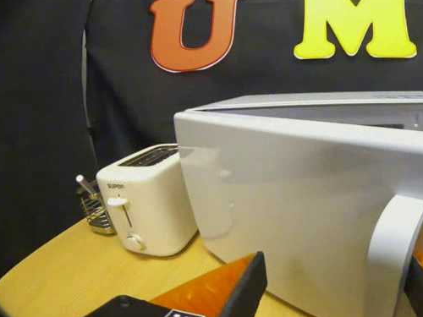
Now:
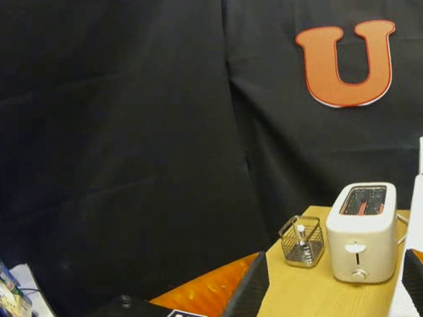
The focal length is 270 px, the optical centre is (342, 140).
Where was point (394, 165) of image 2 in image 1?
hidden
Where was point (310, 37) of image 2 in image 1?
[163, 4]
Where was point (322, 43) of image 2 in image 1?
[173, 9]
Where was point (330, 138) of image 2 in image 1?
[165, 106]
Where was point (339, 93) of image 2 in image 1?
[179, 58]
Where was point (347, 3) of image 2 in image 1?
out of view
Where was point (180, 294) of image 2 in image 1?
on the gripper
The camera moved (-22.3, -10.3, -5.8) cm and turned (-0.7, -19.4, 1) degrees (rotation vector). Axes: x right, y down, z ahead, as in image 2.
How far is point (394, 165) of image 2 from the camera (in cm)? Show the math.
In image 1: hidden, so can't triangulate
Depth ≈ 80.5 cm
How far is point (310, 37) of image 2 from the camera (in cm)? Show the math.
In image 1: (163, 4)
Lens distortion: too large to triangulate
Depth ≈ 78.9 cm
